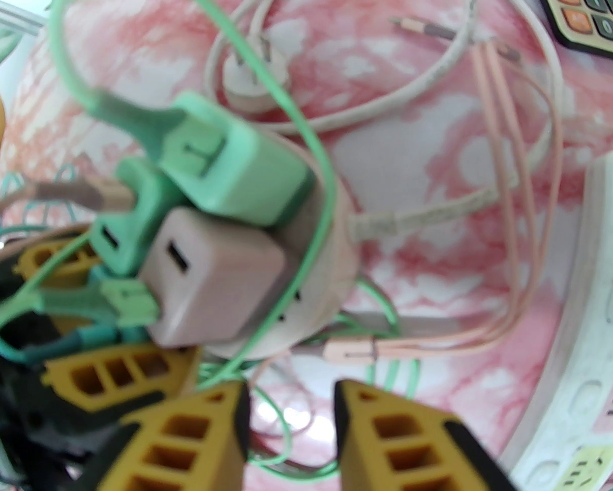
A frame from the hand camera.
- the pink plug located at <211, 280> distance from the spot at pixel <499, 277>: 5 inches
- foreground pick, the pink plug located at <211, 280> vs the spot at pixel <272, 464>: the pink plug located at <211, 280>
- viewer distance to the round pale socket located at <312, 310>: 5 inches
